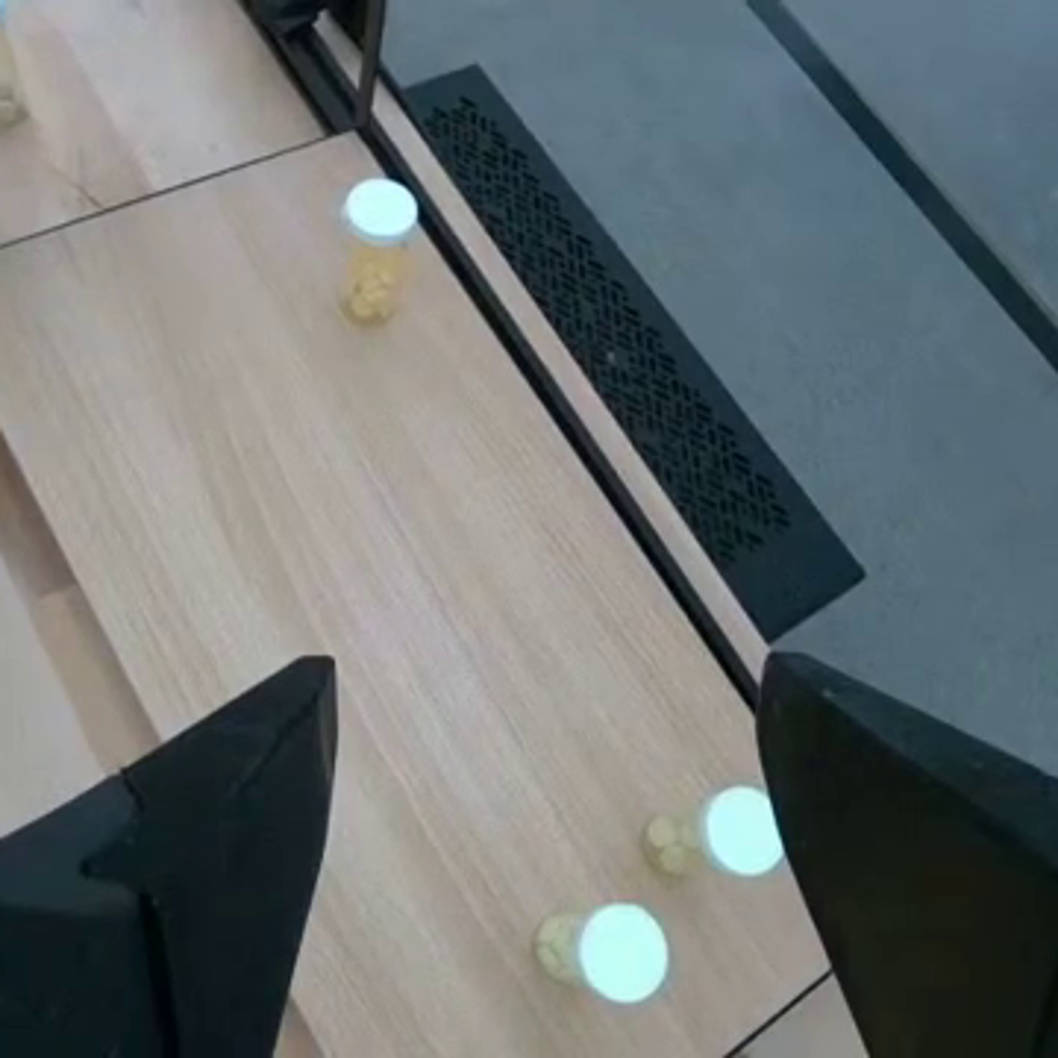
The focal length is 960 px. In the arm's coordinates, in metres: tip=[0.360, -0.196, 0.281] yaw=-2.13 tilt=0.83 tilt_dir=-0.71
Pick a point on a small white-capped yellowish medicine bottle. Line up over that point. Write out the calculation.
Small white-capped yellowish medicine bottle: pixel (377, 210)
Going straight down, the gripper lands at: (378, 903)
Error right in the image ≈ -0.018 m
Error up in the image ≈ 0.234 m
Image right, in the arm's axes = (cos(yaw), sin(yaw)) = (cos(-2.13), sin(-2.13)) = (-0.531, -0.848)
Image up, in the arm's axes = (-sin(yaw), cos(yaw)) = (0.848, -0.531)
Move = error right × image right + error up × image up = -0.018 × (-0.531, -0.848) + 0.234 × (0.848, -0.531) = (0.208, -0.109) m
New position = tip + move = (0.360, -0.196) + (0.208, -0.109) = (0.568, -0.305) m
Length of the move = √(0.208² + (-0.109)²) = 0.235 m
Lined up to begin with (within 0.02 m)? 0.235 ≥ 0.02, so no
